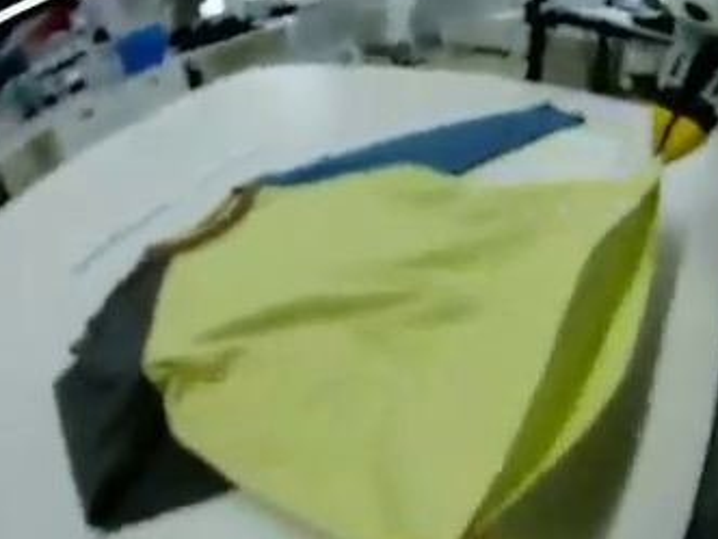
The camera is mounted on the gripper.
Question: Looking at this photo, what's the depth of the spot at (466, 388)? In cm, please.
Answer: 23.2 centimeters.

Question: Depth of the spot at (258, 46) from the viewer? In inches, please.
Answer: 99.4 inches.

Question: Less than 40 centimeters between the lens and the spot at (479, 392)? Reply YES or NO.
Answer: YES.

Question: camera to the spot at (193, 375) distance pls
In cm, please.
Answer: 27.2 centimeters.

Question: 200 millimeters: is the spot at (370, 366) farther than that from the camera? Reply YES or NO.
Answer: YES.

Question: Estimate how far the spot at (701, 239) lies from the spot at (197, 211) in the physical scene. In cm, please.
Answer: 50.4 centimeters.

